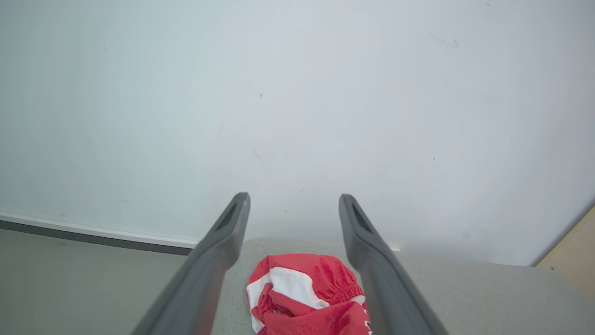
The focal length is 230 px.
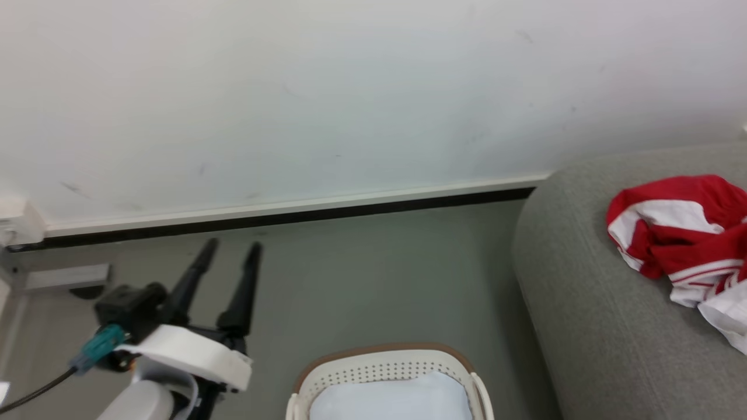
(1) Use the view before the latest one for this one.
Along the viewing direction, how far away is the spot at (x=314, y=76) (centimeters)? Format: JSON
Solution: {"answer_cm": 53.3}
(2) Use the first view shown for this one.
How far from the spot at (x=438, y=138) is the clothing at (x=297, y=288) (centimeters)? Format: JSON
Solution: {"answer_cm": 56.7}
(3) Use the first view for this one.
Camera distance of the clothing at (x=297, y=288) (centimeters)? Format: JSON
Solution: {"answer_cm": 30.8}
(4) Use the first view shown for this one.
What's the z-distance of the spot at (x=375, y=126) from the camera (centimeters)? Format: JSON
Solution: {"answer_cm": 60.1}
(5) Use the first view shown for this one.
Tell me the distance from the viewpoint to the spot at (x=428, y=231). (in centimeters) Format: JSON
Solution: {"answer_cm": 79.6}
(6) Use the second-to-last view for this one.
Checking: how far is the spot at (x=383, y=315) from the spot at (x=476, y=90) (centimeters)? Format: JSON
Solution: {"answer_cm": 71.1}
